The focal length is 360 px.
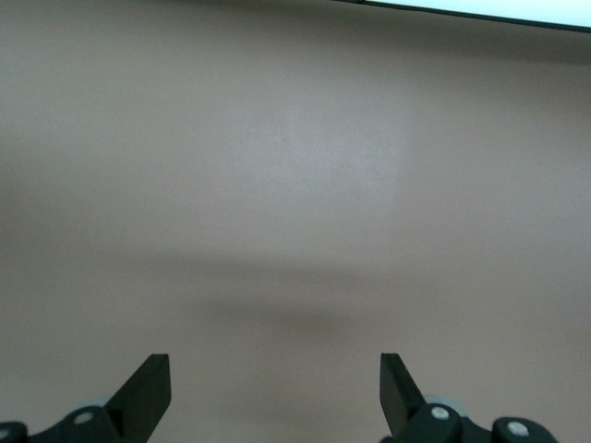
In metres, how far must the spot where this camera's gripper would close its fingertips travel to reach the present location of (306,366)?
0.476

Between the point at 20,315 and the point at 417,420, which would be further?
the point at 20,315

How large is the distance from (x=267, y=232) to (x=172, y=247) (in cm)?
16.0

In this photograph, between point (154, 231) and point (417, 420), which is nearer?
point (417, 420)

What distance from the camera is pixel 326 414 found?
611 mm

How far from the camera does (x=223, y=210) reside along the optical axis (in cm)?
58.6

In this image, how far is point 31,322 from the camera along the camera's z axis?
0.598 m

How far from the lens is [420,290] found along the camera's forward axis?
59.7 centimetres

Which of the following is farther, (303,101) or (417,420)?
(303,101)

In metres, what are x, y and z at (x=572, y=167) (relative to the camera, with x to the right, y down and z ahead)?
(0.452, -0.096, 0.584)

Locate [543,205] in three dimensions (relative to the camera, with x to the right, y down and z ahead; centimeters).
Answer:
(40.6, -3.3, 58.8)

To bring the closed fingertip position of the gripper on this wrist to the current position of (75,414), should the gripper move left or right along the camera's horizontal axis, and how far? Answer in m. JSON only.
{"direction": "left", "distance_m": 0.055}

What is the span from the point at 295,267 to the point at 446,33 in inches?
17.64

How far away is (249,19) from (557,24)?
485 millimetres

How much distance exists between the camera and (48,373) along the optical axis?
0.604m

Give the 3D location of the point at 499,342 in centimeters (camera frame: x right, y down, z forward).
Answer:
(34.2, 20.0, 60.5)

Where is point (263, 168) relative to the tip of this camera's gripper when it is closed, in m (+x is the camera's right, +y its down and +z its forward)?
(-0.046, -0.155, 0.417)

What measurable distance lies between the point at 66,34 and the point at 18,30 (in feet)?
0.242

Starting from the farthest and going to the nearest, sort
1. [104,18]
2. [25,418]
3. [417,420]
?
1. [25,418]
2. [104,18]
3. [417,420]

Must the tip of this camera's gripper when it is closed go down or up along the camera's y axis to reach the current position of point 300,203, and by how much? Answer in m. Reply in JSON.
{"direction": "up", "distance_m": 0.098}

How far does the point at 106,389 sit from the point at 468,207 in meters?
0.684

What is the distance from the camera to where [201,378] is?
60.6cm

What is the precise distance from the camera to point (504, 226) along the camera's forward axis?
59.0 centimetres

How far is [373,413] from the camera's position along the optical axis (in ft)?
2.006

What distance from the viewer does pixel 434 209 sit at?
588 millimetres

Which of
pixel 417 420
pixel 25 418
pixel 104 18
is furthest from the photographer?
pixel 25 418

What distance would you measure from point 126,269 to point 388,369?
556 mm
